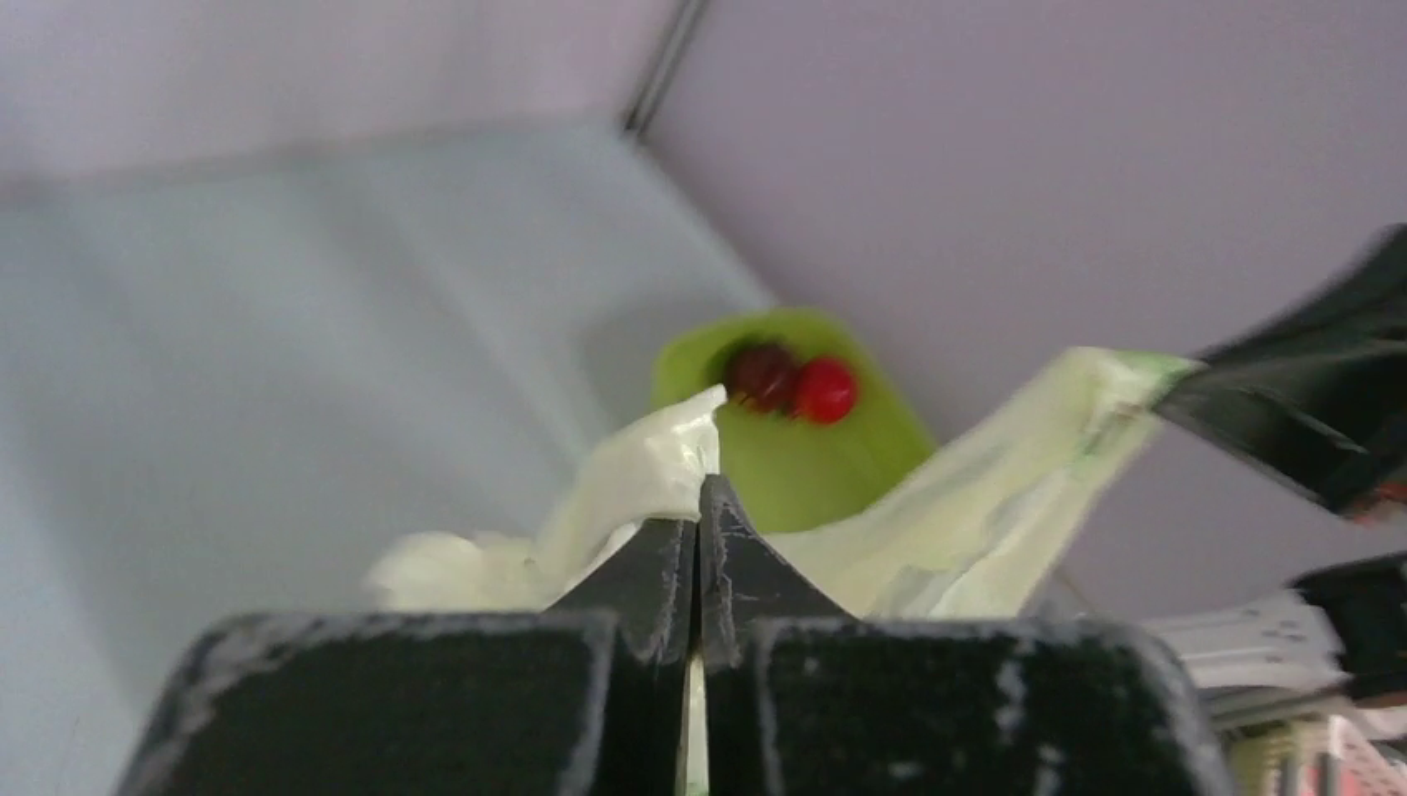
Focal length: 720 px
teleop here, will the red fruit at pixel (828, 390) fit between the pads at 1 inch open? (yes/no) No
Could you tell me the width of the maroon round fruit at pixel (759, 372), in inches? 3.0
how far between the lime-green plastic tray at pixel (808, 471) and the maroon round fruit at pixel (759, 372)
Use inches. 4.8
